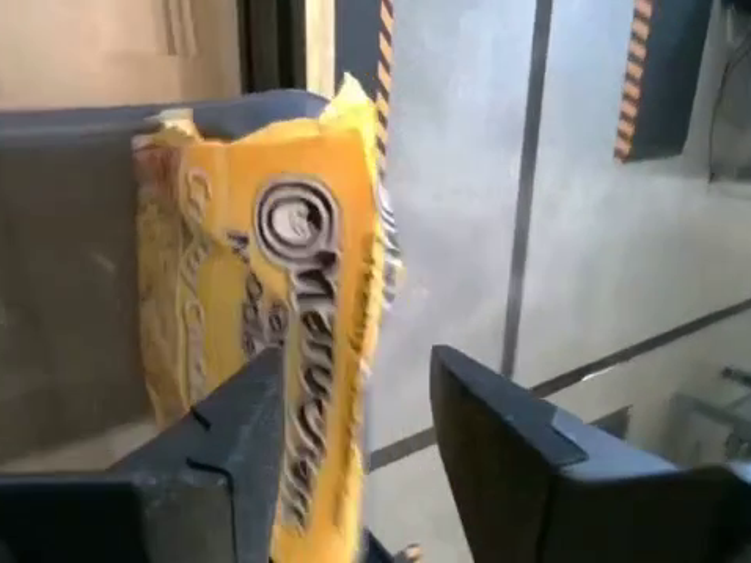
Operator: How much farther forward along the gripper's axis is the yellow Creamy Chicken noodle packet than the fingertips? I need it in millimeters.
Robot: 25
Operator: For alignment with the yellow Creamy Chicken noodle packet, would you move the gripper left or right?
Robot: left
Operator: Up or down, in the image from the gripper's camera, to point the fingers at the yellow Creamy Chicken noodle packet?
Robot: up
